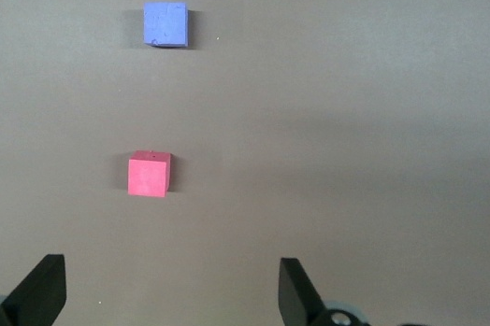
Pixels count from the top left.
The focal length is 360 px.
If the gripper's fingertips can travel only 22 cm, is the red-pink cube seen at (149, 174) within reach? Write 1 for yes and 0 for no.
Answer:
0
Ignoring left and right, is the purple cube seen at (165, 24) up or down from the red-pink cube seen at (149, 174) in the picture?
Answer:
up
Say left or right: where is the gripper relative to the purple cube seen at (165, 24) in the picture?
Answer:
right
